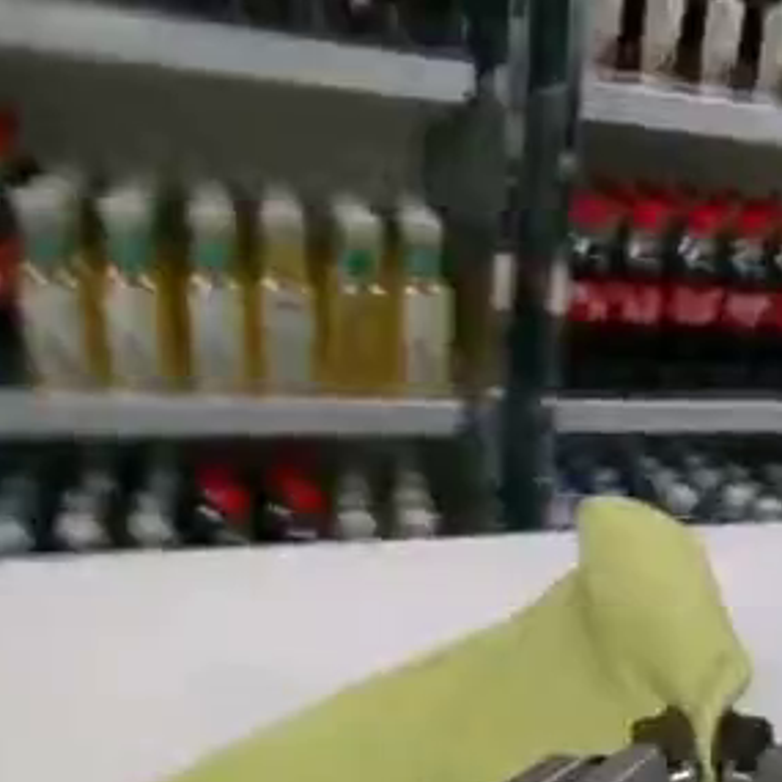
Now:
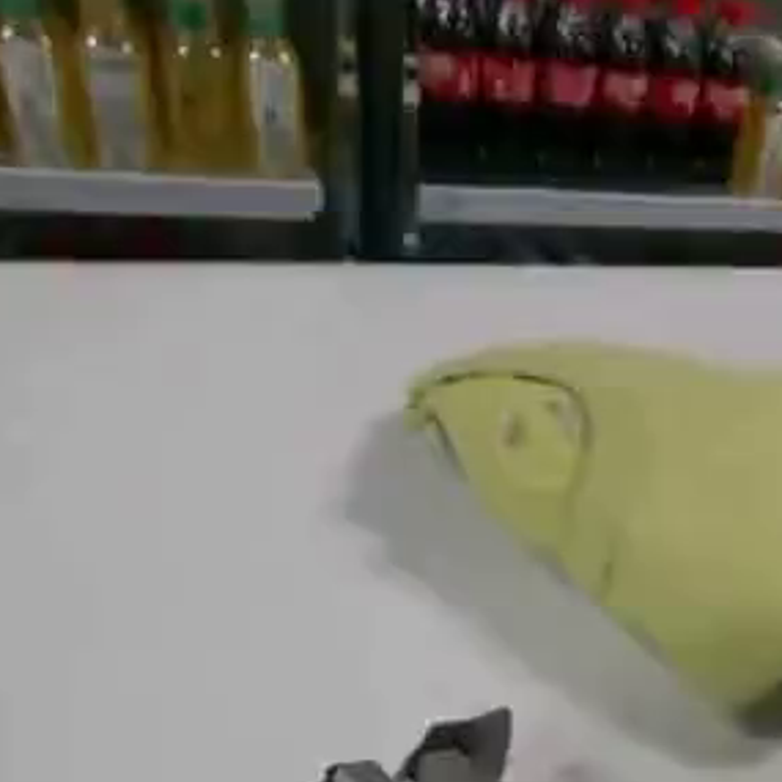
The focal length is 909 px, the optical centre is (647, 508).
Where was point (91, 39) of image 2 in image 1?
[273, 285]
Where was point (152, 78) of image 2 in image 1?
[319, 314]
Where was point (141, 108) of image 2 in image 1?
[308, 341]
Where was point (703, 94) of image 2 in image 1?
out of view
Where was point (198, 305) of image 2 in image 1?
[417, 593]
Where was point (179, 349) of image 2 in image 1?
[413, 652]
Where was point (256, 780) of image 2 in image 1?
out of view
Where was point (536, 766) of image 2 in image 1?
out of view
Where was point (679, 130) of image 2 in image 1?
out of view
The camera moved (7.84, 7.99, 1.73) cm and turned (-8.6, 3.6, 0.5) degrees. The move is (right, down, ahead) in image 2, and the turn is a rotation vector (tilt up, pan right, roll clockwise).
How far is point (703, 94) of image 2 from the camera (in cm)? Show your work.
Match in image 1: out of view, so can't triangulate
Depth: about 113.1 cm
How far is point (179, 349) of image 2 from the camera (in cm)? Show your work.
Match in image 1: (413, 652)
Lens distortion: small
Without the rotation = (413, 652) rotated by (8.6, -3.6, -0.5) degrees = (355, 518)
Shift in x = 355 - 179 = 176 px
Pixels from centre = 355 - 647 = -292 px
Depth = (focal length * move right - pixels from centre * move ahead) / shift = (909 * 7.84 - (-292) * 1.73) / 176 = (7126.56 - (-505.16)) / 176 = 7631.72 / 176 = 43.4 cm
